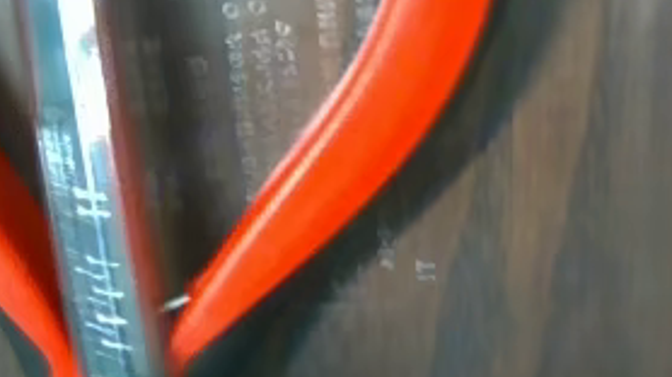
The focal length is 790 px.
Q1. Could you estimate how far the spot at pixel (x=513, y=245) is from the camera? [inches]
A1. Around 4.0 inches.

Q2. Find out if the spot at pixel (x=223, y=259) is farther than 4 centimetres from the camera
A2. Yep.

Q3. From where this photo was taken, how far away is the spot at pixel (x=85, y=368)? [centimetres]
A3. Around 8.9 centimetres.

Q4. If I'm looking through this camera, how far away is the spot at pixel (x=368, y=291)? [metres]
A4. Around 0.102 metres.

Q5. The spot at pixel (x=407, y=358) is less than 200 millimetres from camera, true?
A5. Yep.

